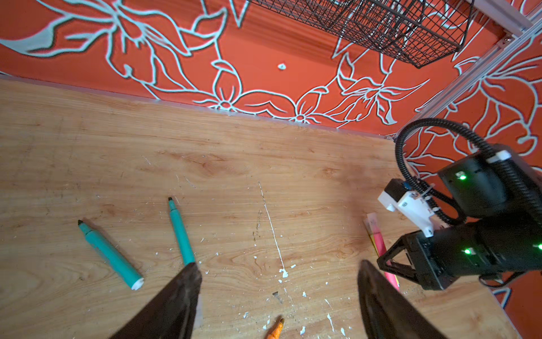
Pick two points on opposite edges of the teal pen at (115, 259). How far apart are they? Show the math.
Physical span ≈ 12.5 cm
Endpoints: (79, 220), (140, 287)
Span in pixels = √((140 − 79)² + (287 − 220)²) = 91 px
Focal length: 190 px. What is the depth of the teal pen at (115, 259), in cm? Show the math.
Depth = focal length × physical span / span in pixels = 190 × 12.5 / 91 = 26.1 cm
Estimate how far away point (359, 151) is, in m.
0.618
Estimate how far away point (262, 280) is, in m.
0.313
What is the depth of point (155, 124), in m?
0.407
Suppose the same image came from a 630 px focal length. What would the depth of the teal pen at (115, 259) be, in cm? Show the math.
Depth = focal length × physical span / span in pixels = 630 × 12.5 / 91 = 86.5 cm
